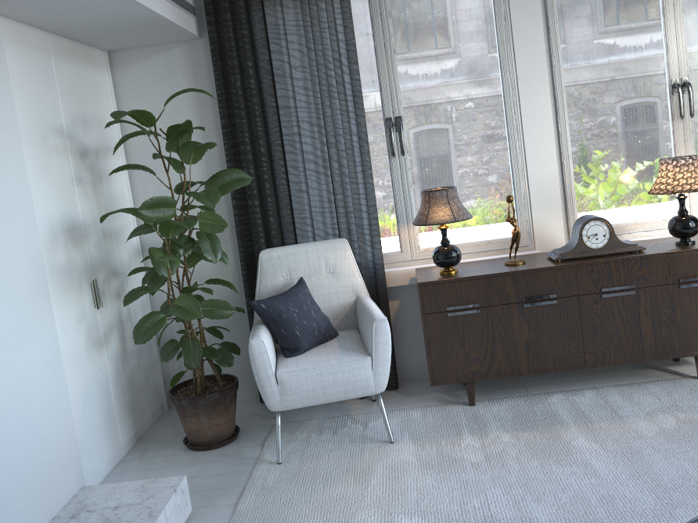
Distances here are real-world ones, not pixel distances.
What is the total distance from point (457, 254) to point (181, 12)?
66.3 inches

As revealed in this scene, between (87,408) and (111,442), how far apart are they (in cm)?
26

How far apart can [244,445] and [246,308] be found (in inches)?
28.5

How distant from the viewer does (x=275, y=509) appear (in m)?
2.52

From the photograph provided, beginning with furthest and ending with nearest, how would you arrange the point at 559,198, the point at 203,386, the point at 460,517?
the point at 559,198 > the point at 203,386 > the point at 460,517

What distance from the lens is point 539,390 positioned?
3276 millimetres

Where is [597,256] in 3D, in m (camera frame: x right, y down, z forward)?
(1.12, -0.02, 3.11)

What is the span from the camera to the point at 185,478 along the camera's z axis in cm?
254

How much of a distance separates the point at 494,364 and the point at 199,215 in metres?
1.45

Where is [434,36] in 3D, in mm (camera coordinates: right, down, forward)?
(428, -1125, 3405)

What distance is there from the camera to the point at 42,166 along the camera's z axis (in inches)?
108

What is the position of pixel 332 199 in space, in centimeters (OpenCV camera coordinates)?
(-8, -30, 340)

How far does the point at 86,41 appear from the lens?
3.20 m

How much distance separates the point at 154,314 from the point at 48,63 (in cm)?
113

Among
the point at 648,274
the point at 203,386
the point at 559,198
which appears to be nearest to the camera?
the point at 648,274

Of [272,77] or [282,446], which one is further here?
[272,77]

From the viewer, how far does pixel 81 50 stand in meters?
3.21

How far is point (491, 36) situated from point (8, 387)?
261cm

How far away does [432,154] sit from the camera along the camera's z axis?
11.5 ft

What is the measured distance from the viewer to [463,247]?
353 centimetres

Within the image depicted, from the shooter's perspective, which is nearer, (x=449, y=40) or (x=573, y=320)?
(x=573, y=320)

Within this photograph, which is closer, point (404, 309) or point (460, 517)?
point (460, 517)

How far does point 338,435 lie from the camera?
3083 mm
